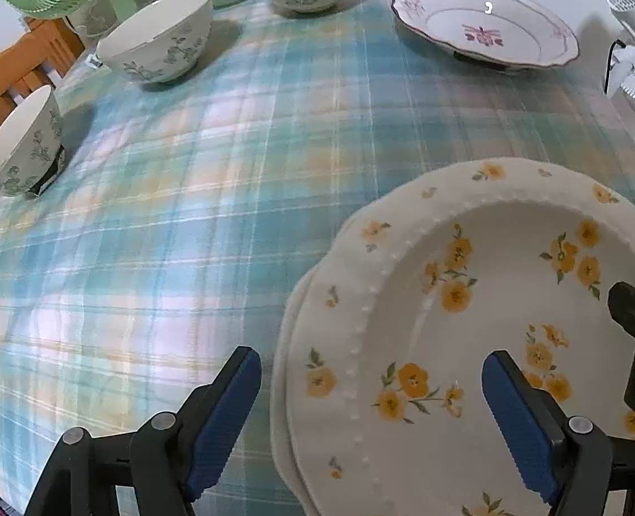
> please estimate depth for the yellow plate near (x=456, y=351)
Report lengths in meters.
about 0.140 m
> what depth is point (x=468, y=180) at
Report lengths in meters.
about 0.144 m
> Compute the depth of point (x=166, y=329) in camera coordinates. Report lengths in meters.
about 0.185 m
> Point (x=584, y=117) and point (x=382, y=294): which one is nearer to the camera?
point (x=382, y=294)
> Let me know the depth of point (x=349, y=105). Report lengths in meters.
about 0.232 m
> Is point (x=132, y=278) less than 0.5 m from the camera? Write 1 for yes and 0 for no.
1
